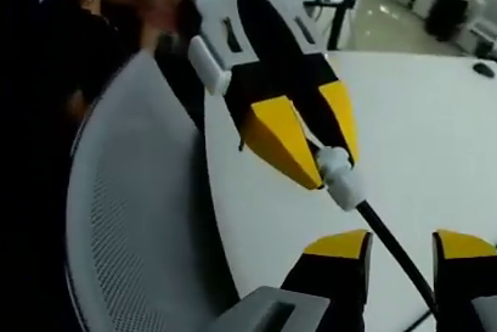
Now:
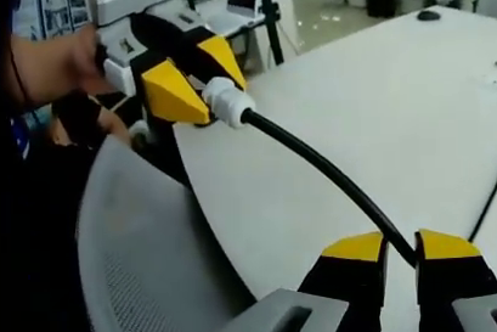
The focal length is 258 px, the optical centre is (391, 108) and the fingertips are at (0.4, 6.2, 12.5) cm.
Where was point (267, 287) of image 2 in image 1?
[252, 284]
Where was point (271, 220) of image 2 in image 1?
[276, 215]
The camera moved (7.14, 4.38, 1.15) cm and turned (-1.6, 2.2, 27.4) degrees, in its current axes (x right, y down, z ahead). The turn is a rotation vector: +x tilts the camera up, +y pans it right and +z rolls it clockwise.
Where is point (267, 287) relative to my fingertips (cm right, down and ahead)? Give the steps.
Same point in image 1: (252, 284)
Lens distortion: too large to triangulate
Depth ≈ 21.1 cm
Right of the camera ≈ -13.8 cm
Down from the camera ≈ 20.0 cm
Offset = (right, down, depth) - fingertips = (-13.8, 20.0, 21.1) - (0.4, 6.2, 12.5) = (-14.2, 13.8, 8.6) cm
Between the fingers? no
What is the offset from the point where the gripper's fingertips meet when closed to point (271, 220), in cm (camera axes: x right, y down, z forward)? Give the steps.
Same point in image 1: (276, 215)
Lens distortion: too large to triangulate
Depth ≈ 28.8 cm
Right of the camera ≈ -15.7 cm
Down from the camera ≈ 14.7 cm
Offset = (right, down, depth) - fingertips = (-15.7, 14.7, 28.8) - (0.4, 6.2, 12.5) = (-16.1, 8.5, 16.3) cm
Between the fingers? no
